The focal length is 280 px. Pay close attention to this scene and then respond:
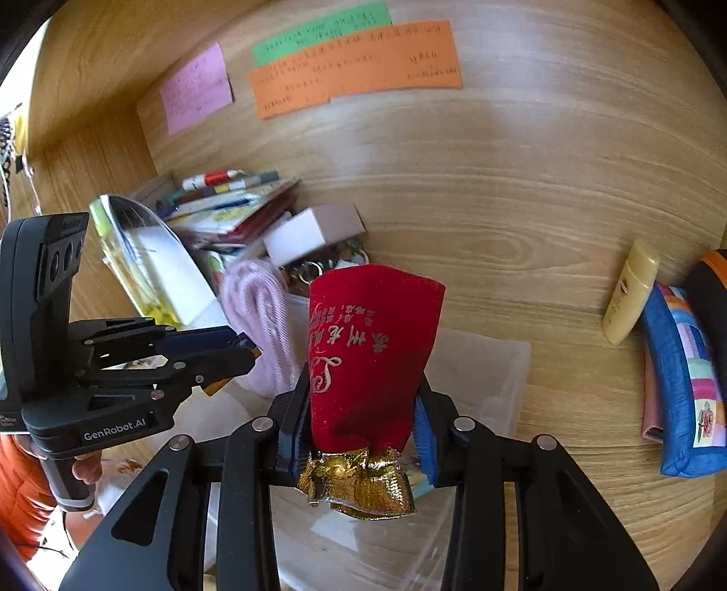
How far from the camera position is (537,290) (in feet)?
0.817

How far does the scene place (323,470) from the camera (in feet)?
0.258

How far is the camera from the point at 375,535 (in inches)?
5.28

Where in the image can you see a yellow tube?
[629,291]

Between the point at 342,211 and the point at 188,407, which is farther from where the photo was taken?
the point at 342,211

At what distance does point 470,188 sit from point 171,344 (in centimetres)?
26.2

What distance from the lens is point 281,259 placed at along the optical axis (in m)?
0.258

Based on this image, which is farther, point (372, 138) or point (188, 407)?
point (372, 138)

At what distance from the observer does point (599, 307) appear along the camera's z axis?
0.729 feet

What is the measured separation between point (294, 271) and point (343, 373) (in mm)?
195

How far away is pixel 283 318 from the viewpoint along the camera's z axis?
209 mm

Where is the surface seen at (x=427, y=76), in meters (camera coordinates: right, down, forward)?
(0.055, -0.182, 0.167)

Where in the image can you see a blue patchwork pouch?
[681,382]

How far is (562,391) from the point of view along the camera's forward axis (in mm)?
179

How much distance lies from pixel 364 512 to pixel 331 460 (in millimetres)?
21

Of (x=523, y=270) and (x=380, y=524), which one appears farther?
(x=523, y=270)

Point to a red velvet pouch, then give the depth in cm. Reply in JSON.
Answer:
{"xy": [368, 354], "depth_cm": 9.0}

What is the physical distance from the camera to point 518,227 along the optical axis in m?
0.221

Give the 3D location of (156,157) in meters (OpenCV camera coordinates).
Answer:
(-0.335, -0.239, 0.328)

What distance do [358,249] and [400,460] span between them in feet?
0.754
